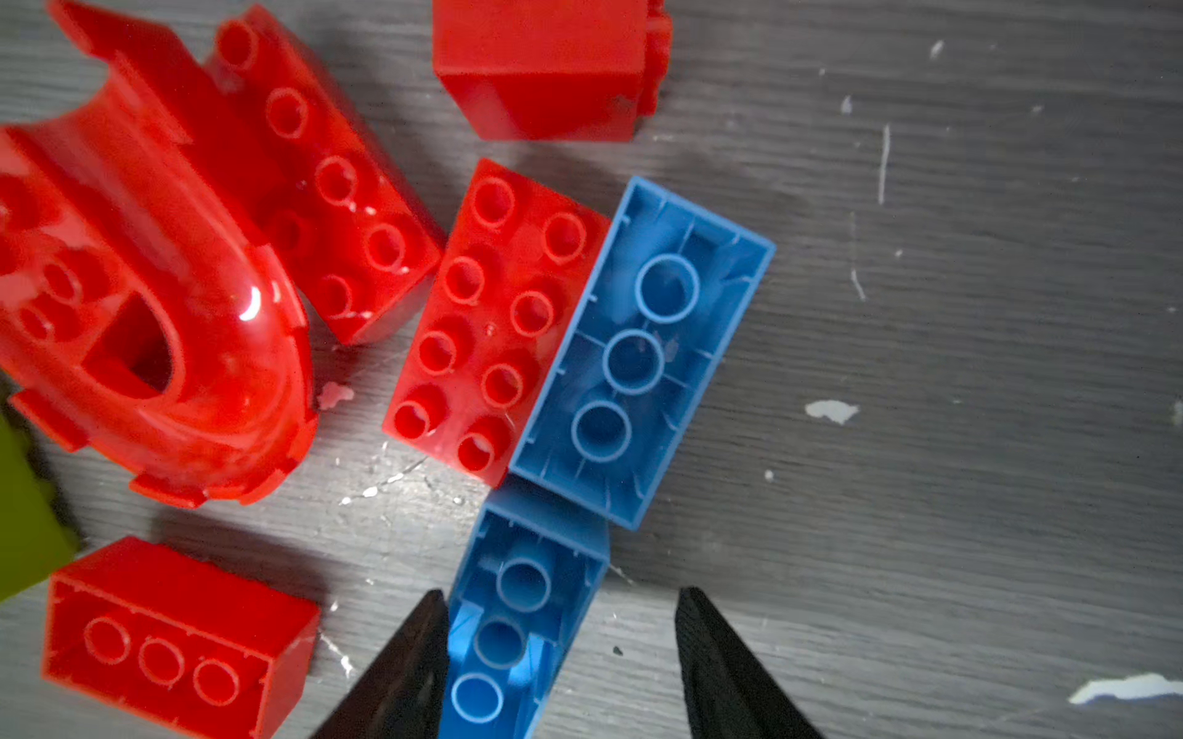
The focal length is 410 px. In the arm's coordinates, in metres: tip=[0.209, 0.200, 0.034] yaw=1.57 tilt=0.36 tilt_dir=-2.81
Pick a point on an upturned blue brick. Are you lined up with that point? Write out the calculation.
Upturned blue brick: at (514, 641)
Where the gripper would land: (577, 599)
Gap right in the image ≈ -0.016 m
Gap up in the image ≈ -0.013 m
Image right, in the arm's axes = (cos(yaw), sin(yaw)) = (cos(1.57), sin(1.57)) = (0.001, 1.000)
Image up, in the arm's axes = (-sin(yaw), cos(yaw)) = (-1.000, 0.001)
Move = gap right · image right + gap up · image up = -0.016 · (0.001, 1.000) + (-0.013) · (-1.000, 0.001) = (0.013, -0.016) m
New position = tip + move = (0.209, 0.200) + (0.013, -0.016) = (0.222, 0.184) m
Distance to move = √(0.013² + (-0.016)²) = 0.021 m
Lined up (within 0.02 m)? 0.021 ≥ 0.02, so no
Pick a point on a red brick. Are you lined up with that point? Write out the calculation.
Red brick: at (491, 321)
Where the gripper would land: (577, 599)
Gap right in the image ≈ -0.020 m
Gap up in the image ≈ 0.061 m
Image right, in the arm's axes = (cos(yaw), sin(yaw)) = (cos(1.57), sin(1.57)) = (0.001, 1.000)
Image up, in the arm's axes = (-sin(yaw), cos(yaw)) = (-1.000, 0.001)
Move = gap right · image right + gap up · image up = -0.020 · (0.001, 1.000) + 0.061 · (-1.000, 0.001) = (-0.061, -0.020) m
New position = tip + move = (0.209, 0.200) + (-0.061, -0.020) = (0.148, 0.180) m
Distance to move = √((-0.061)² + (-0.020)²) = 0.064 m
Lined up (within 0.02 m)? 0.064 ≥ 0.02, so no
